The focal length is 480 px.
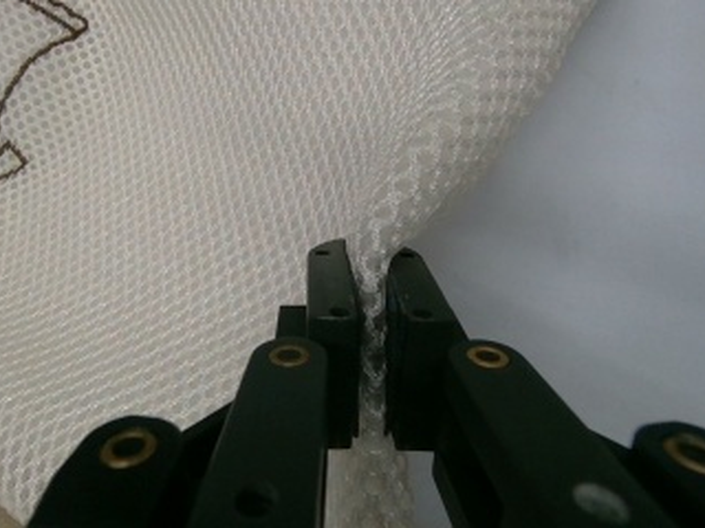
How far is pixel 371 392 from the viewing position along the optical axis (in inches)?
3.53

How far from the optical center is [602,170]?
0.142 metres

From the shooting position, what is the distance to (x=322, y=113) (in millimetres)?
137

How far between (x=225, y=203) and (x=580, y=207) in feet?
0.334

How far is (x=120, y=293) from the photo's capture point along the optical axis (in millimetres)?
140

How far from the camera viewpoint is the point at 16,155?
164mm

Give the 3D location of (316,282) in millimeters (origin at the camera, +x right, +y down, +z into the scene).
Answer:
(-7, 4, 90)

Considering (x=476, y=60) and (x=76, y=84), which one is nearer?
(x=476, y=60)

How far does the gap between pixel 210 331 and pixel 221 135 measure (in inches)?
2.51

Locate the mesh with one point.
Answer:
(183, 199)

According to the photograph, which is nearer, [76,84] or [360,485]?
[360,485]

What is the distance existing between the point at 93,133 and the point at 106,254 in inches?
1.85

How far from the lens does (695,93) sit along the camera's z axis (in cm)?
14.8

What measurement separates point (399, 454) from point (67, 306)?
0.373 feet

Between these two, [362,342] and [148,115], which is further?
[148,115]

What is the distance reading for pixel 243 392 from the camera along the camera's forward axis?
64mm

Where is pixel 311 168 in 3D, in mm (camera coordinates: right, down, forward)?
(-12, -27, 134)

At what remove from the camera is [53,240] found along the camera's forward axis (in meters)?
0.155
